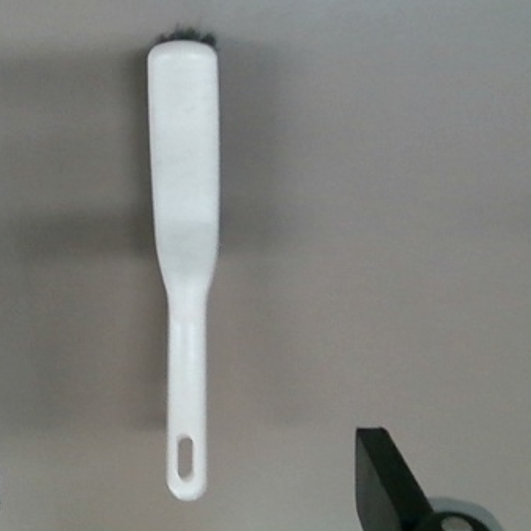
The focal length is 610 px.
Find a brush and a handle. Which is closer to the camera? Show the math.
Brush: at (183, 74), depth: about 32.5 cm
Handle: at (186, 334), depth: about 37.6 cm
Compare the depths: 32.5 < 37.6
Answer: brush
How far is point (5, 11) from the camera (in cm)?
36.3
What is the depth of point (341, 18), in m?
0.361
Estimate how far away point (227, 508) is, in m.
0.489
